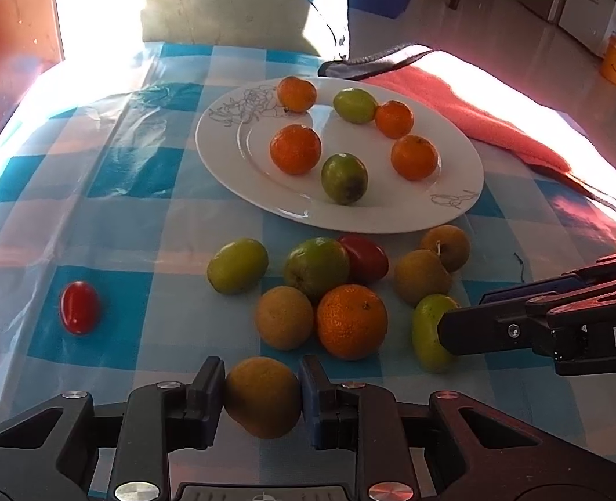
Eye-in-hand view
How far is the white plate at (x=242, y=163) from me, looking through this camera? Roughly is fine. Tell me briefly.
Estimated at 27 cm.
Looking at this photo, what's the depth of the brown round fruit at (x=263, y=405)? Roughly is fine. Tell me briefly.
Approximately 13 cm.
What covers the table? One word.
Tablecloth
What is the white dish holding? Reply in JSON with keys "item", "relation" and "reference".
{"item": "orange and green fruits", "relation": "on", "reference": "white plate"}
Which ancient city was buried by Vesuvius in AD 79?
Pompeii
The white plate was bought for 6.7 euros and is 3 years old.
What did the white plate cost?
The white plate cost 6.7 euros.
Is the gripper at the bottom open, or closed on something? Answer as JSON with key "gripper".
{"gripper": "closed on something"}
